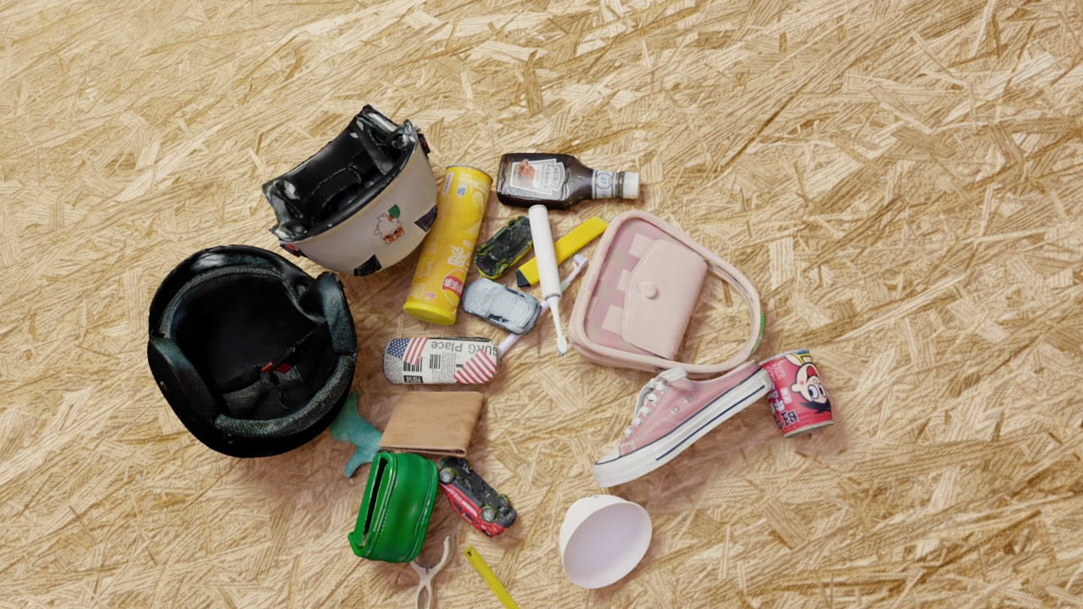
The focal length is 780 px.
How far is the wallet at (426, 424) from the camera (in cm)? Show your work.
Edge pixels: (386, 424), (476, 423)
Physical span ≈ 11.5 cm
Apparent span = √((476 − 386)² + (424 − 423)²) = 90 px
Distance from the camera = focal length × physical span / apparent span = 780 × 11.5 / 90 = 99.7 cm
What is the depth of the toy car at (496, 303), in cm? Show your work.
Edge pixels: (465, 288), (536, 321)
Physical span ≈ 10.4 cm
Apparent span = √((536 − 465)² + (321 − 288)²) = 78 px
Distance from the camera = focal length × physical span / apparent span = 780 × 10.4 / 78 = 104.0 cm
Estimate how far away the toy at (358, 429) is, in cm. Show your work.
Edge pixels: (355, 392), (346, 477)
Physical span ≈ 11.3 cm
Apparent span = √((355 − 346)² + (477 − 392)²) = 85 px
Distance from the camera = focal length × physical span / apparent span = 780 × 11.3 / 85 = 103.7 cm
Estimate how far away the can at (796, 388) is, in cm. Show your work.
Edge pixels: (783, 353), (809, 432)
Physical span ≈ 9.9 cm
Apparent span = √((809 − 783)² + (432 − 353)²) = 83 px
Distance from the camera = focal length × physical span / apparent span = 780 × 9.9 / 83 = 93.0 cm
